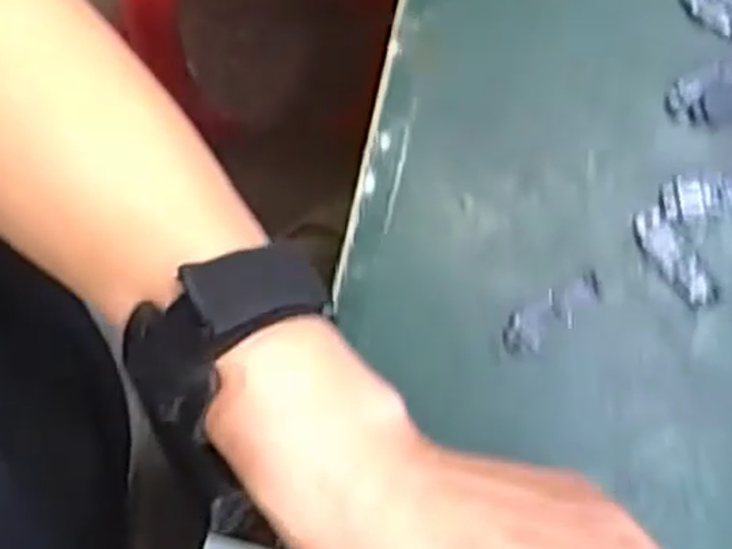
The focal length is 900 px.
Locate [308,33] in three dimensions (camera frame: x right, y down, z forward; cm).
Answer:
(-6.1, -25.7, 96.3)

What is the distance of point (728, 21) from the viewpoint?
1.127 ft

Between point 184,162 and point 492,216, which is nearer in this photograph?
point 184,162

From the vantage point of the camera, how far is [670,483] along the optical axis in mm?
318

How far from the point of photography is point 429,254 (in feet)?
1.09

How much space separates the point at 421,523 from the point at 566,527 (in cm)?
4.1

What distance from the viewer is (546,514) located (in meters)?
0.25

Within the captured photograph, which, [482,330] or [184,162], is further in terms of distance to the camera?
[482,330]

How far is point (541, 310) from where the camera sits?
323mm

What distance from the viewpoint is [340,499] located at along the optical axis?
237mm

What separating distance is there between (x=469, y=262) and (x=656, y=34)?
11.5 cm

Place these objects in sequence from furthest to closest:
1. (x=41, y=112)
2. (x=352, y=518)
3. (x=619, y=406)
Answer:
1. (x=619, y=406)
2. (x=41, y=112)
3. (x=352, y=518)

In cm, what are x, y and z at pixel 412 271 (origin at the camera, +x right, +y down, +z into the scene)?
(1.7, -0.1, 33.1)

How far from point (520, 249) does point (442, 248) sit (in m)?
0.03

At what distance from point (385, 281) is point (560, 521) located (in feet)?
0.38

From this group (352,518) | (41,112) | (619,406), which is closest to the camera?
(352,518)

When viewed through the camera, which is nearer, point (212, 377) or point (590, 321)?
point (212, 377)

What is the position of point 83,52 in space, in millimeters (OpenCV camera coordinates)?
(-86, -67, 276)

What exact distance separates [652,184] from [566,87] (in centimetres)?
4.8

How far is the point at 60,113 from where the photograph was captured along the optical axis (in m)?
0.26

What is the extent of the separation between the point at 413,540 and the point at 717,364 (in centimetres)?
15.1

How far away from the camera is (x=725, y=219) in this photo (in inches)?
13.12

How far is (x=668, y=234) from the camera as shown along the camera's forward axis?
332 millimetres
